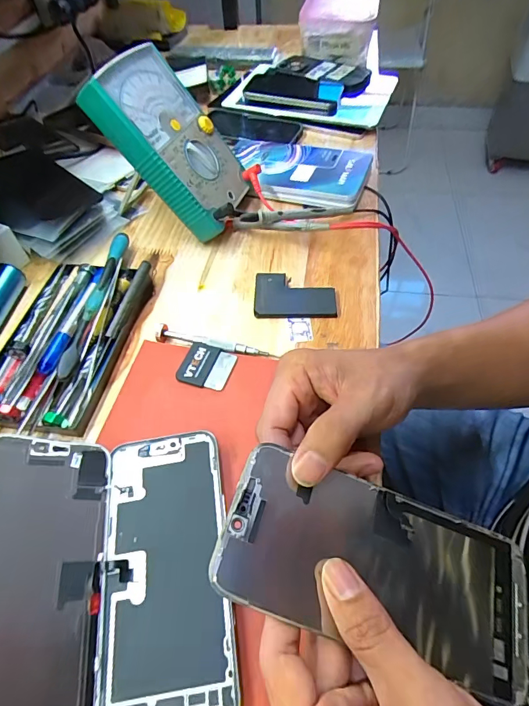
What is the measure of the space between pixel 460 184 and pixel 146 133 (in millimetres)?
1888

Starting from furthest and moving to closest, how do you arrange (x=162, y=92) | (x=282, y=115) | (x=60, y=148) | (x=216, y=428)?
(x=282, y=115)
(x=60, y=148)
(x=162, y=92)
(x=216, y=428)

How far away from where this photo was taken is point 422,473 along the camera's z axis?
1.486 ft

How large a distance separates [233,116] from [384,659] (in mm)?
653

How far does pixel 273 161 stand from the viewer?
0.506m

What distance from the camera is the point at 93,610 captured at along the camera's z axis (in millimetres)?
223

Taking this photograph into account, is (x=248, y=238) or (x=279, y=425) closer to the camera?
(x=279, y=425)

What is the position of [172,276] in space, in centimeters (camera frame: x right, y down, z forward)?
(-9.4, -7.8, 41.1)

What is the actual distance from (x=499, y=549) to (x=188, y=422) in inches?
8.35

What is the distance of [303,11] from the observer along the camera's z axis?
0.700m

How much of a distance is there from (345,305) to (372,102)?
40.9 centimetres

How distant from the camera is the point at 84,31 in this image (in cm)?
75.1

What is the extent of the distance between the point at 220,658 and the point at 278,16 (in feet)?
6.062

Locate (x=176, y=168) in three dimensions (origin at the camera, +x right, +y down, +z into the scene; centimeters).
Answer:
(-8.5, -17.7, 38.7)

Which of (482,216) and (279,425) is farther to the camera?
(482,216)

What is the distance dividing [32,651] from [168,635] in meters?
0.066

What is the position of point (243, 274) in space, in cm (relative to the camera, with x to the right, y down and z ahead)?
(-2.1, -8.0, 40.6)

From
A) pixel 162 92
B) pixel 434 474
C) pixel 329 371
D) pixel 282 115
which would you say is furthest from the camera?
pixel 282 115

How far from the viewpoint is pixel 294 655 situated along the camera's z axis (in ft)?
0.563

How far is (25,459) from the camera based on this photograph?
24.5 centimetres

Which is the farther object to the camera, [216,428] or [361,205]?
[361,205]

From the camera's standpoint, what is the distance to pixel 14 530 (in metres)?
0.223

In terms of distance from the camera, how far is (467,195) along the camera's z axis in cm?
185.3
